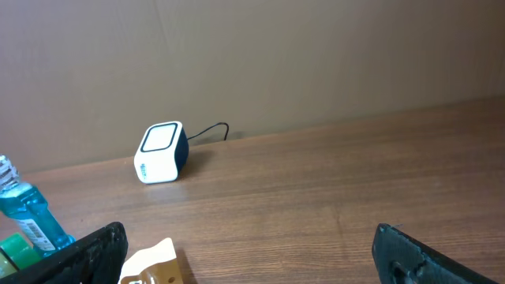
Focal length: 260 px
Query: In relation to the green-lidded jar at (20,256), is the white cube-shaped scanner right or left in the image?
A: left
B: right
Result: B
Query: The white cube-shaped scanner is where the green-lidded jar needs to go. Does it have to move closer to the camera or farther from the camera?
A: closer
B: farther
Result: B
Query: Is the white cube-shaped scanner too wide to fit in a gripper that opens to 5.8 in?
A: No
B: Yes
Result: A
